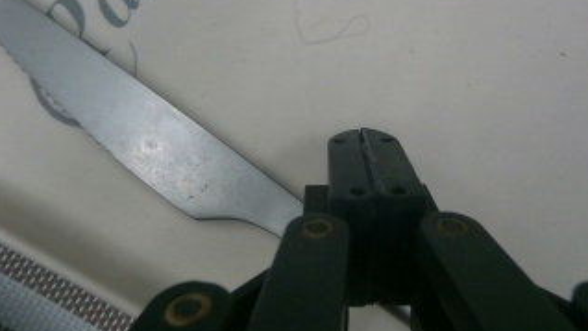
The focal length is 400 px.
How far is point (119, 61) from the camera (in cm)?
11.2
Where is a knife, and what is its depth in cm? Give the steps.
Pixel: (178, 158)
Edges: (85, 131), (126, 74)
Size in pixels = √((126 - 85)² + (131 - 74)²) = 70 px
Real size ≈ 1.9 cm
Depth = focal length × real size / size in pixels = 400 × 1.9 / 70 = 10.9 cm
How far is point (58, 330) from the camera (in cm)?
10.5
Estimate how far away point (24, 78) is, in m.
0.110
